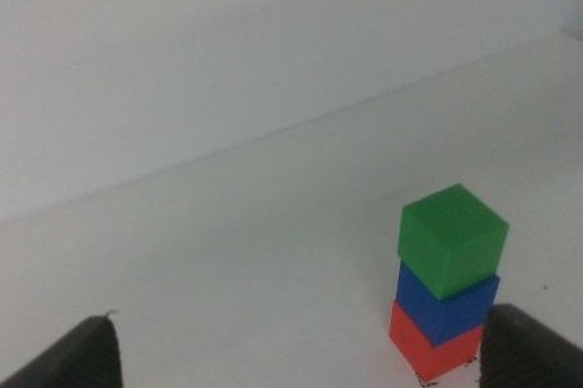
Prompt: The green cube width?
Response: I'd say 7.5 centimeters.

